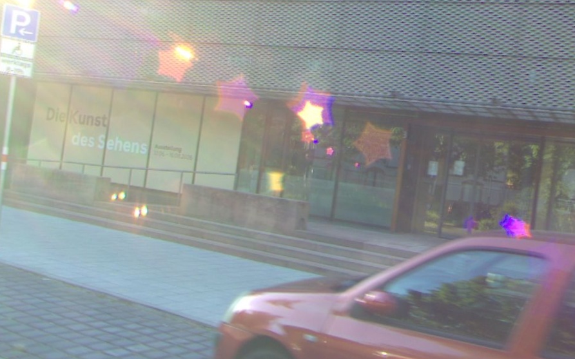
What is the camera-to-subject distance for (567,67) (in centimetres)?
1185

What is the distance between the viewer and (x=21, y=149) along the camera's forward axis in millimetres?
20460

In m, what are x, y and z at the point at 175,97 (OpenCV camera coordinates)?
(-2.95, -2.11, 17.72)

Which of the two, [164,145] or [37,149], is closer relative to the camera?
[164,145]

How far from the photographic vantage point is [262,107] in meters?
17.0

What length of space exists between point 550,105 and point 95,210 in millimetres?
9576

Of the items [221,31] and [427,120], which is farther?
[221,31]

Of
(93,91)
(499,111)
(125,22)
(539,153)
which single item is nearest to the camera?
(499,111)

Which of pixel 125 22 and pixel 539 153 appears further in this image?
pixel 125 22

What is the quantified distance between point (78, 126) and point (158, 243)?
28.8 feet

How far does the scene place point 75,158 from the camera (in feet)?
63.5

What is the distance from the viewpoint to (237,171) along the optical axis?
53.8ft

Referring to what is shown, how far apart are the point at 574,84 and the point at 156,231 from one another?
27.7 feet

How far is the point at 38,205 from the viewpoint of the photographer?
1510cm

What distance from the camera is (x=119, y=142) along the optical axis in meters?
18.6

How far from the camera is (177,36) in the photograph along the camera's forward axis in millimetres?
16761

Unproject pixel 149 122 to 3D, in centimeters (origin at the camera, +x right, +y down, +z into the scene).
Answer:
(-367, -149, 1812)

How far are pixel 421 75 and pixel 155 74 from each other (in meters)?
7.24

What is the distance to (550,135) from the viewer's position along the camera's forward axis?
1181cm

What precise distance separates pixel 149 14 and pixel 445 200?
9070 mm

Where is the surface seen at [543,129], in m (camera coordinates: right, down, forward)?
(5.31, -1.02, 12.64)

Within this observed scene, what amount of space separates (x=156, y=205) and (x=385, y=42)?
6.31 metres

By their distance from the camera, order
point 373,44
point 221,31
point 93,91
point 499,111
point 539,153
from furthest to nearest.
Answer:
1. point 93,91
2. point 221,31
3. point 373,44
4. point 539,153
5. point 499,111
